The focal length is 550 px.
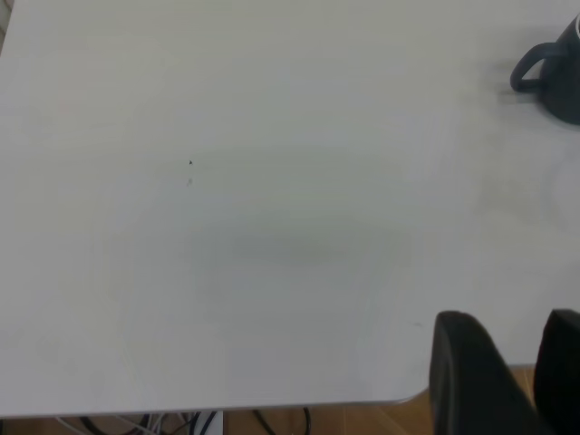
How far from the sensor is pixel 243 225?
52.2cm

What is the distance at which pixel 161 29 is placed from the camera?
633mm

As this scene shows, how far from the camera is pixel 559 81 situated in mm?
525

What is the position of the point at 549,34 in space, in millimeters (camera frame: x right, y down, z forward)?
(274, -205, 607)

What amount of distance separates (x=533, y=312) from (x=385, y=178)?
0.581ft

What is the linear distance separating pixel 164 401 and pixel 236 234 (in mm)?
158

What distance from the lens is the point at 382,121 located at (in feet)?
1.85

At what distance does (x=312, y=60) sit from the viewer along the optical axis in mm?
604

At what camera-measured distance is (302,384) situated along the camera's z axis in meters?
0.46

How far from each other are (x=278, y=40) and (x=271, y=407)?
0.39 m

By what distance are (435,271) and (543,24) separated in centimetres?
32.1

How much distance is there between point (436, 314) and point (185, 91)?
34.3 cm

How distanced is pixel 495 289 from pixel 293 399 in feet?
0.65

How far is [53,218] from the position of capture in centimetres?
53.4

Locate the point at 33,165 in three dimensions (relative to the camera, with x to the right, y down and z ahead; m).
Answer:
(-0.263, -0.059, 0.560)

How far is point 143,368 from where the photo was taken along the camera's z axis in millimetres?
468

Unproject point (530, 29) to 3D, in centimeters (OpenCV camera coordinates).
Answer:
(25.5, -21.2, 61.0)

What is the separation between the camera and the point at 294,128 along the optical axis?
567mm
